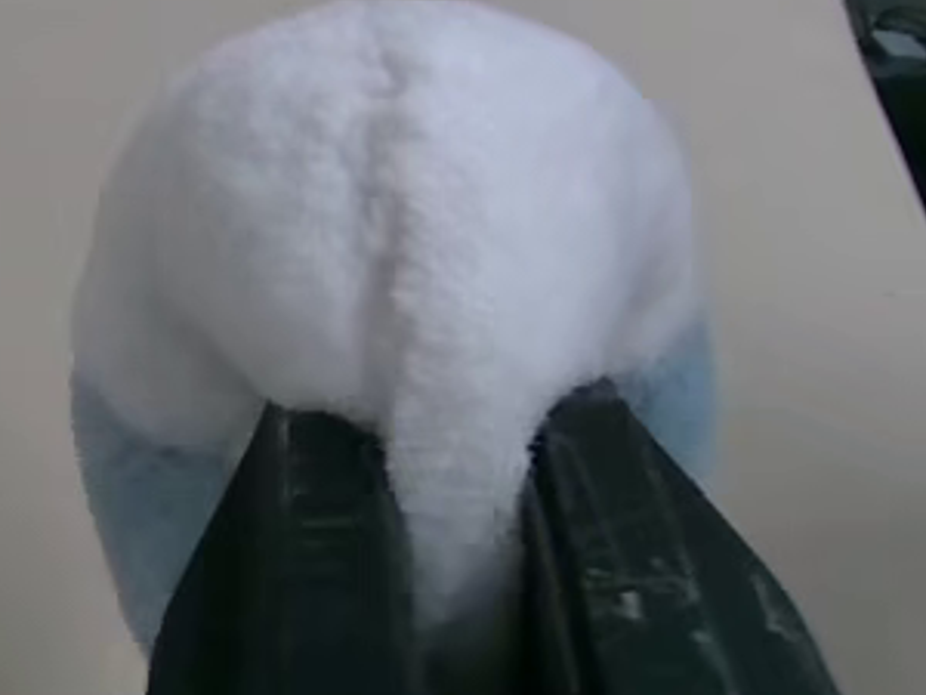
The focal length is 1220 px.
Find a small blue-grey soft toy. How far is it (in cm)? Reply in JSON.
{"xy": [402, 217], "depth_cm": 7.6}
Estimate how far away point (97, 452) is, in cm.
10.6
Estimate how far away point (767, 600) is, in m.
0.07
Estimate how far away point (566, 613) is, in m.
0.06
